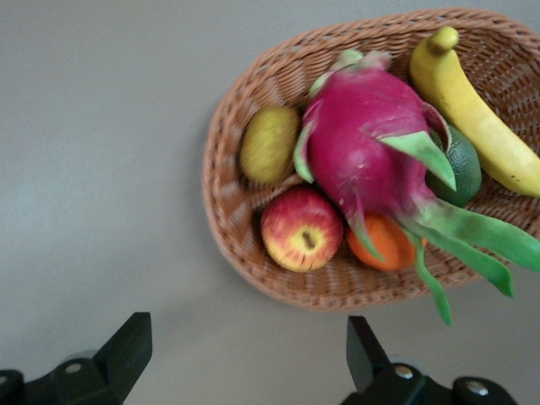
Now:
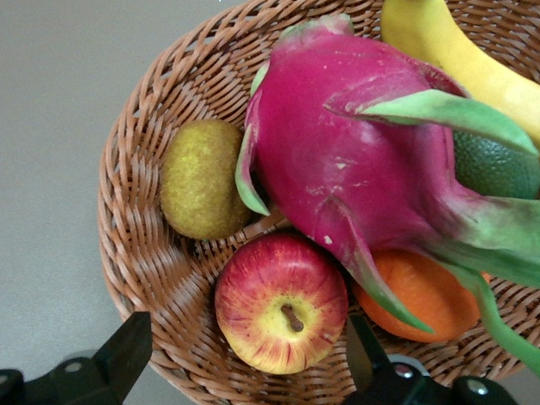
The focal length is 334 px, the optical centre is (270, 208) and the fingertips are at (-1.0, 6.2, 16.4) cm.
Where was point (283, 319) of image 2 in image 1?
[303, 241]
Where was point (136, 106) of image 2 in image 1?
[238, 88]
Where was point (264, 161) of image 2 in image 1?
[315, 148]
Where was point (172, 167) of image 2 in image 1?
[253, 137]
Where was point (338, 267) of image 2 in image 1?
[342, 217]
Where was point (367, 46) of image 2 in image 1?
[394, 90]
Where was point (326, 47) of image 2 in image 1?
[370, 85]
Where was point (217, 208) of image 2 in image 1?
[277, 169]
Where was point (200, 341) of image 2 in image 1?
[248, 240]
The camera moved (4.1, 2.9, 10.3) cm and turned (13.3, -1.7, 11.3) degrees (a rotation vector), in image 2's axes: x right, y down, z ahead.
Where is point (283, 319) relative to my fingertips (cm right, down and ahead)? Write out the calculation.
Same point in image 1: (303, 241)
Lens distortion: small
With the camera's turn undone = (303, 241) rotated by (-13.3, 1.7, -11.3) degrees = (329, 314)
Shift in x = 329 - 283 = 46 px
Pixels from centre = 329 - 270 = 59 px
Depth = (focal length * move right - pixels from centre * move ahead) / shift = (334 * 4.1 - 59 * 10.3) / 46 = (1369.4 - 607.7) / 46 = 761.7 / 46 = 16.6 cm
Right of the camera = (x - centre x) * depth / focal length = (283 - 270) * 16.6 / 334 = 0.6 cm
Down from the camera = (y - centre y) * depth / focal length = (319 - 208) * 16.6 / 334 = 5.5 cm
From the fingertips = (right, down, depth) - fingertips = (0.6, 5.5, 16.6) - (-1.0, 6.2, 16.4) = (1.6, -0.7, 0.2) cm
Would closing now pinch that exact spot? yes
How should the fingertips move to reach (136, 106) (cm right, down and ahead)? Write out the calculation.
Same point in image 1: (238, 88)
Lens distortion: small
With the camera's turn undone = (238, 88) rotated by (-13.3, 1.7, -11.3) degrees = (235, 177)
Shift in x = 235 - 136 = 99 px
Pixels from centre = 235 - 270 = -35 px
Depth = (focal length * move right - pixels from centre * move ahead) / shift = (334 * 4.1 - (-35) * 10.3) / 99 = (1369.4 - (-360.5)) / 99 = 1729.9 / 99 = 17.5 cm
Right of the camera = (x - centre x) * depth / focal length = (136 - 270) * 17.5 / 334 = -7.0 cm
Down from the camera = (y - centre y) * depth / focal length = (106 - 208) * 17.5 / 334 = -5.3 cm
From the fingertips = (right, down, depth) - fingertips = (-7.0, -5.3, 17.5) - (-1.0, 6.2, 16.4) = (-6.0, -11.5, 1.1) cm
Would closing now pinch that exact spot? no
